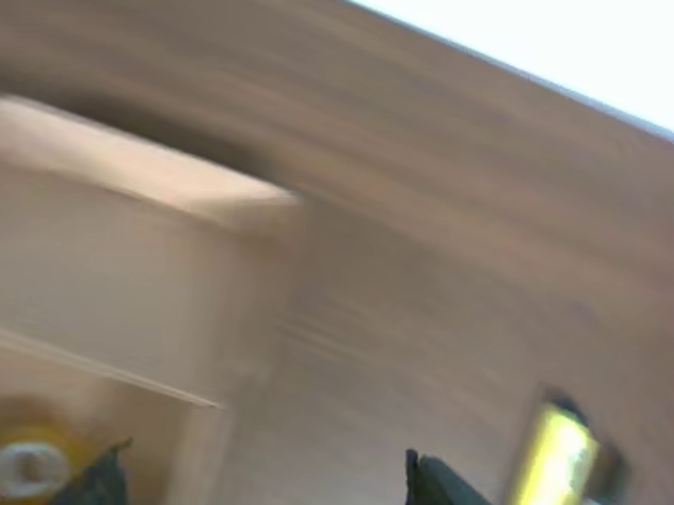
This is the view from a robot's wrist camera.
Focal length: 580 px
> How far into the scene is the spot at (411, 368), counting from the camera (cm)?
The camera is 39.3 cm from the spot at (411, 368).
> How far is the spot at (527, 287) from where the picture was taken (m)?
Depth: 0.418 m.
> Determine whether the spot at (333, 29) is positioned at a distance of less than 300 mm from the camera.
No.
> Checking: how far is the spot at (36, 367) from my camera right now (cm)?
Looks like 35.0 cm.
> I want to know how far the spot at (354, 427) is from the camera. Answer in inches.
Close to 14.9 in.
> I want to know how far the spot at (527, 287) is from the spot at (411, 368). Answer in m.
0.101 m or so.
